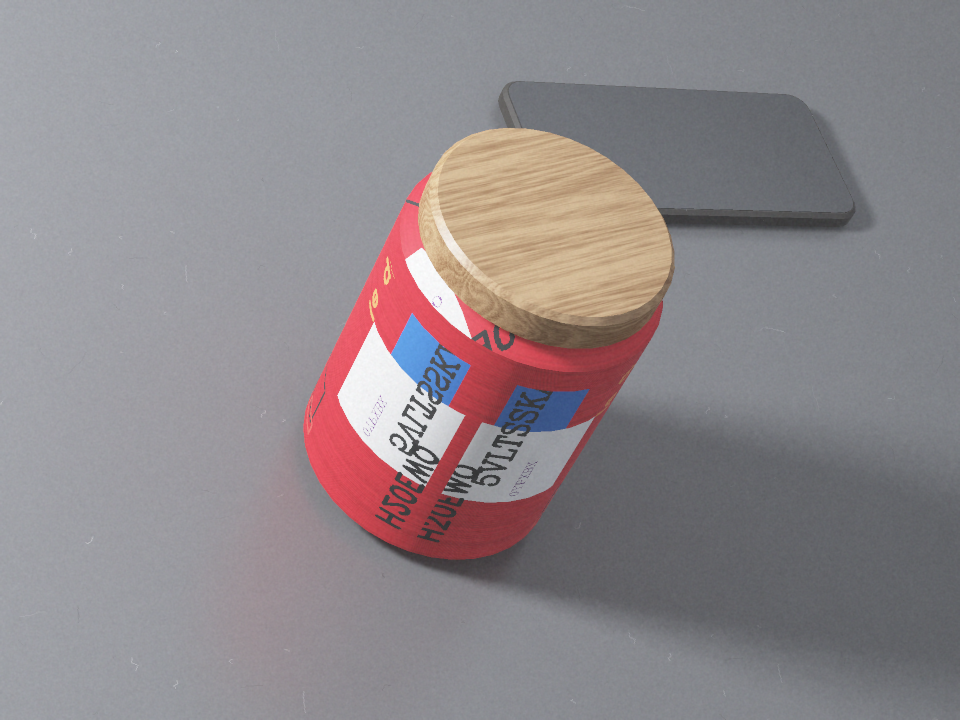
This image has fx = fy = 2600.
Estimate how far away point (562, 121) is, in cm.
103.5
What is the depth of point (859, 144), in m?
1.108
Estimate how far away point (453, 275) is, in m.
0.794
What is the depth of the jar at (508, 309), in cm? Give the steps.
Physical size ≈ 14.7 cm
Edge pixels: (391, 543), (589, 148)
Size in the image = √((589 - 391)² + (543 - 148)²) = 442 px
Distance = focal length · physical size / size in the image = 2600 · 14.7 / 442 = 86.5 cm
